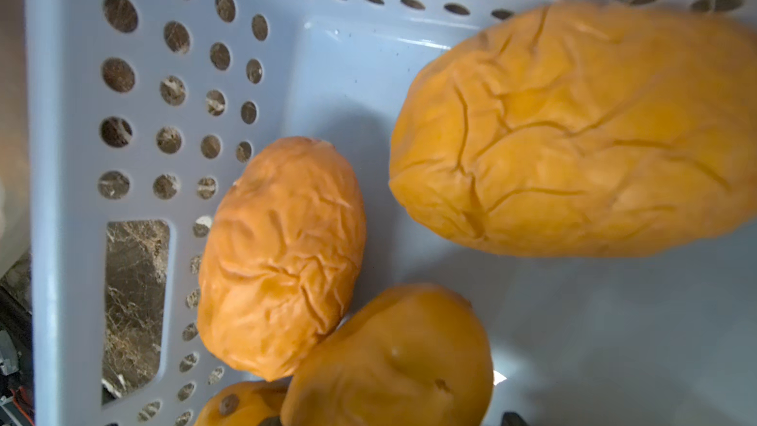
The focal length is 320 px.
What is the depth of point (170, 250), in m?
0.123
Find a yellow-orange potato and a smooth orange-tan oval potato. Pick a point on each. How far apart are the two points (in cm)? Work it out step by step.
Yellow-orange potato: at (390, 391), depth ≈ 8.5 cm
Smooth orange-tan oval potato: at (287, 238), depth ≈ 10.2 cm
Difference in the image plane ≈ 5.0 cm
Depth difference = 10.2 − 8.5 = 1.7 cm
Distance = √(difference in the image plane² + depth difference²) = √(5.0² + 1.7²) = 5.3 cm
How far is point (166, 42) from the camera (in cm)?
10.0
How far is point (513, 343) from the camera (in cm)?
12.7
